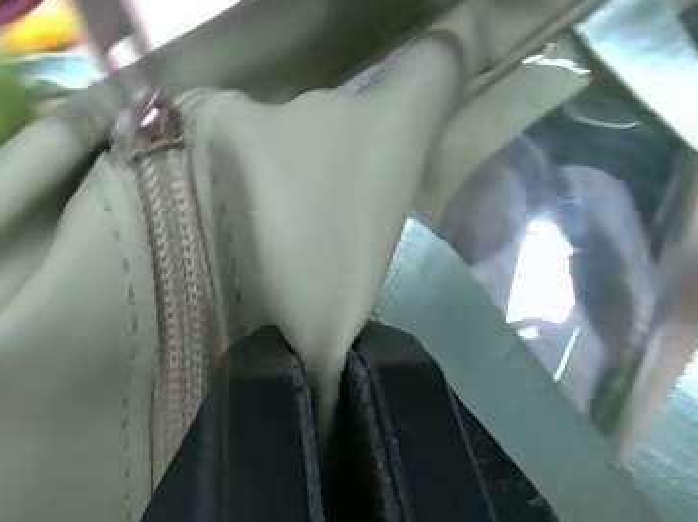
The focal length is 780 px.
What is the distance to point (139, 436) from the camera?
9.6 centimetres

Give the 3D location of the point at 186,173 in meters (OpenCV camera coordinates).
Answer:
(-0.021, -0.011, 0.098)

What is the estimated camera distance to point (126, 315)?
9.4 centimetres

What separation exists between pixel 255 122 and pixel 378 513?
0.056 meters

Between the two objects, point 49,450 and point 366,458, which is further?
point 49,450

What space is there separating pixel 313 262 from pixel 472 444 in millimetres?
29

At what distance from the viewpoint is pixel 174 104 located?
0.106 meters

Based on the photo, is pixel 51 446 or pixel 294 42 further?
pixel 294 42

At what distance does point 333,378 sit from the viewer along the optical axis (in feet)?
0.263

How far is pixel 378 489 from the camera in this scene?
0.066 metres

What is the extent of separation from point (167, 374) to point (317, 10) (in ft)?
0.261

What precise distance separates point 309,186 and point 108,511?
5.0 centimetres

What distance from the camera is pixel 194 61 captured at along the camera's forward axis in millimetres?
126

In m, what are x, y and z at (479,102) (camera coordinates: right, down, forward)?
(0.023, -0.028, 0.143)

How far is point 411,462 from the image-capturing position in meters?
0.067

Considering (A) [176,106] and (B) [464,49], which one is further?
(B) [464,49]

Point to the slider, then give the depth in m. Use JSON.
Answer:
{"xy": [141, 124], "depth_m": 0.102}

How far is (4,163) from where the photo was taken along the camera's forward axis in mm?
99
